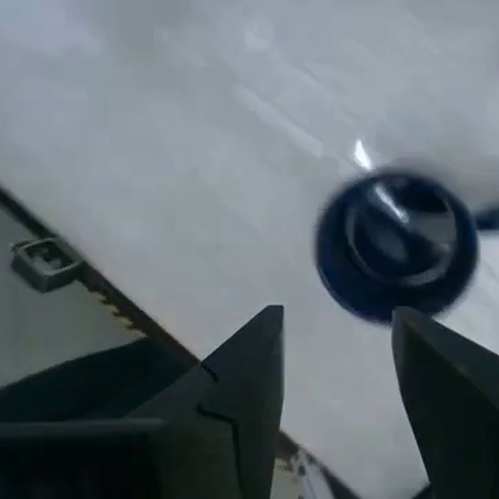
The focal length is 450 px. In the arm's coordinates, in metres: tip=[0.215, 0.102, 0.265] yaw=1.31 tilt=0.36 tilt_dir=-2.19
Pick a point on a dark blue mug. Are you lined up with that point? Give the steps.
Dark blue mug: at (397, 237)
Spot straight below the gripper: (428, 209)
Gap right in the picture ≈ -0.019 m
Gap up in the picture ≈ -0.021 m
Picture right, in the arm's axes = (cos(yaw), sin(yaw)) = (cos(1.31), sin(1.31)) = (0.258, 0.966)
Picture up, in the arm's axes = (-sin(yaw), cos(yaw)) = (-0.966, 0.258)
Move = gap right * picture right + gap up * picture up = -0.019 * (0.258, 0.966) + (-0.021) * (-0.966, 0.258) = (0.015, -0.024) m
New position = tip + move = (0.215, 0.102) + (0.015, -0.024) = (0.230, 0.078) m
Length of the move = sqrt(0.015^2 + (-0.024)^2) = 0.028 m
Lined up (within 0.02 m)? 0.028 >= 0.02, so no
